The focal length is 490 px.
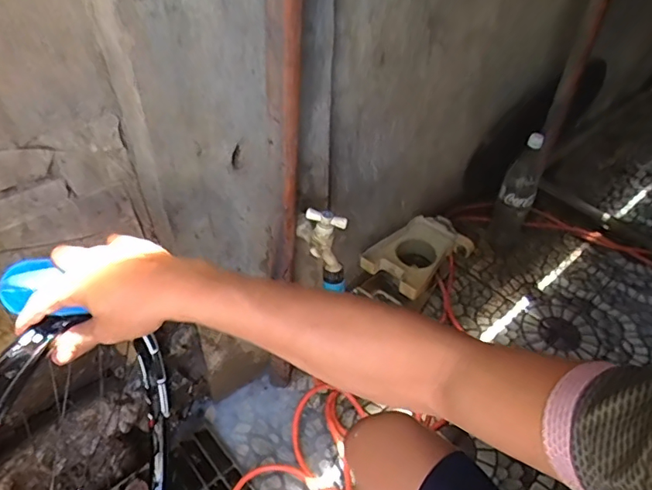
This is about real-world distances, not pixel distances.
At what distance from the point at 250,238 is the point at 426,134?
1.775 feet

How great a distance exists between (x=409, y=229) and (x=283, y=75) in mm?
743

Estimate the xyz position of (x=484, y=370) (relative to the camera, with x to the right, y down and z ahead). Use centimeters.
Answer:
(11.5, 9.1, 35.8)

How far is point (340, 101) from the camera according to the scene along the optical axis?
2.862 feet

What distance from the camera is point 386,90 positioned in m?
0.938

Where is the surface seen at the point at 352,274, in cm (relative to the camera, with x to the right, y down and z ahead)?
(6.4, 6.9, 117.6)

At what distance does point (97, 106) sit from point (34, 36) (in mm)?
101

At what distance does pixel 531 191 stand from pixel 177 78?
93.0 cm

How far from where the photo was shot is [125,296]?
40.9cm

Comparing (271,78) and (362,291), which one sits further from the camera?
(362,291)

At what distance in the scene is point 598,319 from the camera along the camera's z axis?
115.7 centimetres

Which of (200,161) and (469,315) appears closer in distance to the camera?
(200,161)

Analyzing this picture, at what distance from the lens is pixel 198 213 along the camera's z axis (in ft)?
2.264

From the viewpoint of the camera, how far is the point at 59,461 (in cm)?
76.3

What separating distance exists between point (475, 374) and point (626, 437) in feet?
0.358

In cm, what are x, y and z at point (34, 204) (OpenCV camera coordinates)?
(-35.8, -5.0, 60.8)

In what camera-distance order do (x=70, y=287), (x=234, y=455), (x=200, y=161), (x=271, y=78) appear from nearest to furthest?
(x=70, y=287)
(x=271, y=78)
(x=200, y=161)
(x=234, y=455)

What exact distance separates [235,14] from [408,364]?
1.413 ft

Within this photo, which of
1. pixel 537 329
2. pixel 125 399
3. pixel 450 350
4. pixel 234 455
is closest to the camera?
pixel 450 350

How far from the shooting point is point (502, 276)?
1257 millimetres

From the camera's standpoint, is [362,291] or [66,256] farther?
[362,291]

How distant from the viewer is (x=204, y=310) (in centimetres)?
40.8

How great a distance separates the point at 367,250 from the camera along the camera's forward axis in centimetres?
116.6
